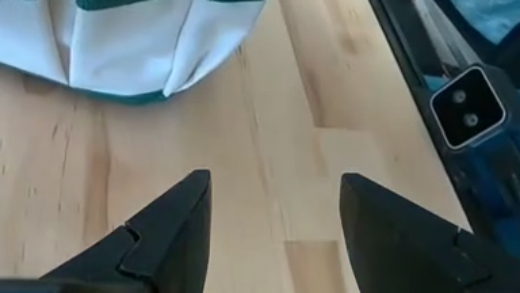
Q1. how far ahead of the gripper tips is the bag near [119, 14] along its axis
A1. 81mm.

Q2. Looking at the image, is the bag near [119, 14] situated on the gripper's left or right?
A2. Left.

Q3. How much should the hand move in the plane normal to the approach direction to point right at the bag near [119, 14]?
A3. Left 57mm; up 36mm.

